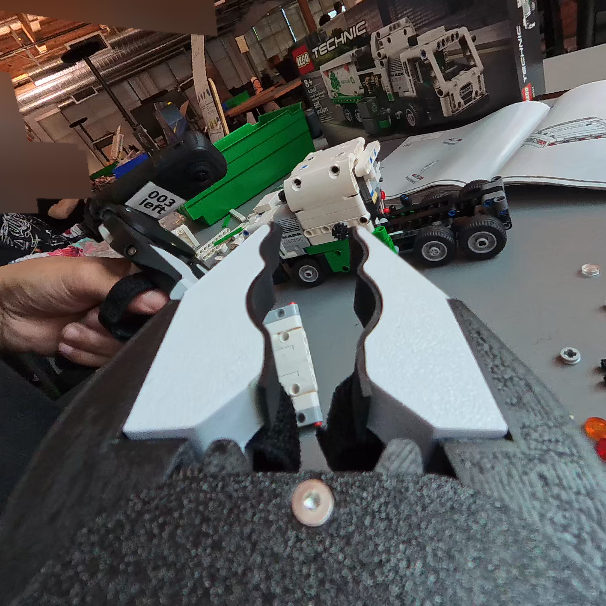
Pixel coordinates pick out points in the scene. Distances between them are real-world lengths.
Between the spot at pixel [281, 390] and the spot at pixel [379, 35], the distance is 477 millimeters.
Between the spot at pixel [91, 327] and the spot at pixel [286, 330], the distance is 145 millimeters.
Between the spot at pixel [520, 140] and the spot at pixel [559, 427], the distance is 356 millimeters.
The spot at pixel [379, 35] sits 421 millimeters from the camera.
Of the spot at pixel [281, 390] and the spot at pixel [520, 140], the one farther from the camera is the spot at pixel [520, 140].
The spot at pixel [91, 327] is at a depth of 258 millimeters.
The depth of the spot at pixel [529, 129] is 323 millimeters.
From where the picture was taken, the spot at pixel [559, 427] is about 64 millimeters away.
